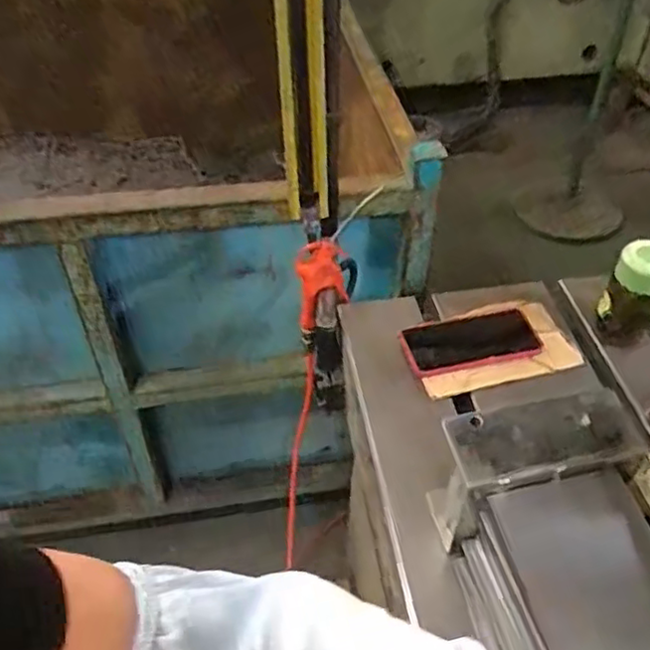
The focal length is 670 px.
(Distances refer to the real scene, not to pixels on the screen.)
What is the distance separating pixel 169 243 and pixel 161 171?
974mm

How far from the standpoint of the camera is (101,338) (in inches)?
48.88

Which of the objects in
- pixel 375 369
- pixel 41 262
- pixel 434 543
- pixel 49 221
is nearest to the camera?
pixel 434 543

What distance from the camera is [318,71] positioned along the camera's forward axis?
0.804 meters

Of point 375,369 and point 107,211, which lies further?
point 107,211

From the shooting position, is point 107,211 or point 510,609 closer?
point 510,609

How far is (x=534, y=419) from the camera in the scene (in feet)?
1.953

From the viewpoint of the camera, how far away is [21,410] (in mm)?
1358

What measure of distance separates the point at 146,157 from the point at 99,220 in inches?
39.54

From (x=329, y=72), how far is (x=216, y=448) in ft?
3.411

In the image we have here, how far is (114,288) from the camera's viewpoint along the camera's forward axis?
1200mm

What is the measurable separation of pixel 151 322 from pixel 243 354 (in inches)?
7.81

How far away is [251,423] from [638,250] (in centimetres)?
97.6

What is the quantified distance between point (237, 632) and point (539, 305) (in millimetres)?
690

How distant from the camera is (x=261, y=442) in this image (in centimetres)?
160.0

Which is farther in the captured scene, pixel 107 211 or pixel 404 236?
pixel 404 236

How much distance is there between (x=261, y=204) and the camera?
3.427 ft

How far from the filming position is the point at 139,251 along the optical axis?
1116mm

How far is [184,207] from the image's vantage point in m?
1.035

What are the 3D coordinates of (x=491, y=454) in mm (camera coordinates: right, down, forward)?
(145, 113, 584)

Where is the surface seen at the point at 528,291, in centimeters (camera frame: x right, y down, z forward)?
(27.7, -4.5, 91.2)

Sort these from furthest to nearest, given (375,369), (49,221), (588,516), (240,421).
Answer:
1. (240,421)
2. (49,221)
3. (375,369)
4. (588,516)

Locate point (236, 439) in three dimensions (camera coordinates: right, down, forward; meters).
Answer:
(-0.211, 0.272, 1.587)
